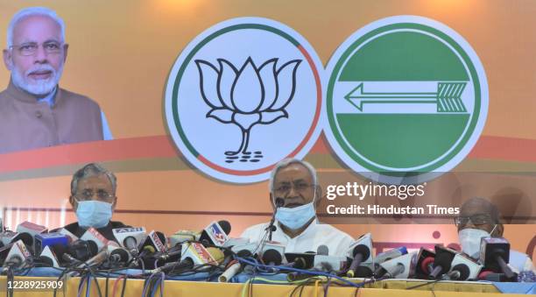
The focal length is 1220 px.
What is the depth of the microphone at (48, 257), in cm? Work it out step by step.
Opposite edges: (44, 246), (59, 267)
Physical size across the view ≈ 10.0 cm
Size in pixels = √((59 − 44)² + (267 − 246)²) = 26 px
Depth = focal length × physical size ÷ size in pixels = 1220 × 10.0 ÷ 26 = 469.2 cm
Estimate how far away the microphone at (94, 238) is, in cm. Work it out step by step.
Opposite edges: (84, 232), (107, 245)
Physical size across the view ≈ 11.4 cm
Size in pixels = √((107 − 84)² + (245 − 232)²) = 26 px
Depth = focal length × physical size ÷ size in pixels = 1220 × 11.4 ÷ 26 = 534.9 cm
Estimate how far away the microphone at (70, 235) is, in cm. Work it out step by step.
Opposite edges: (60, 228), (76, 241)
Physical size across the view ≈ 9.2 cm
Size in pixels = √((76 − 60)² + (241 − 228)²) = 21 px
Depth = focal length × physical size ÷ size in pixels = 1220 × 9.2 ÷ 21 = 534.5 cm
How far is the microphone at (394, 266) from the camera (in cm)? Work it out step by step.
Opposite edges: (375, 275), (416, 260)
Physical size across the view ≈ 15.7 cm
Size in pixels = √((416 − 375)² + (275 − 260)²) = 44 px
Depth = focal length × physical size ÷ size in pixels = 1220 × 15.7 ÷ 44 = 435.3 cm
